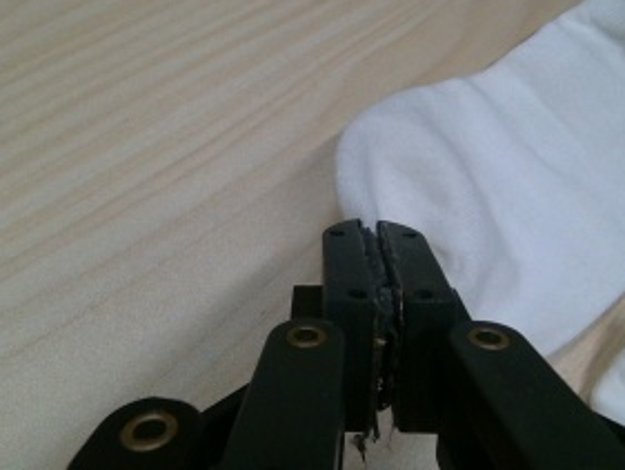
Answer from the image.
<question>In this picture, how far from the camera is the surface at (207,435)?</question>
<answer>In camera coordinates, the surface at (207,435) has a depth of 2.5 inches.</answer>
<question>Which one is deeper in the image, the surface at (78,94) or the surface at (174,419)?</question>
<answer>Comparing the surface at (78,94) and the surface at (174,419), the more distant object is the surface at (78,94).</answer>
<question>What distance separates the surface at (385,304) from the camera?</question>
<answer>The camera depth at the surface at (385,304) is 3.3 inches.</answer>
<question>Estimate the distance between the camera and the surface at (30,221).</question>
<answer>The z-distance from the camera to the surface at (30,221) is 4.8 inches.</answer>
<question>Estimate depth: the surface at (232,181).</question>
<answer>The distance from the camera to the surface at (232,181) comes out to 5.3 inches.</answer>
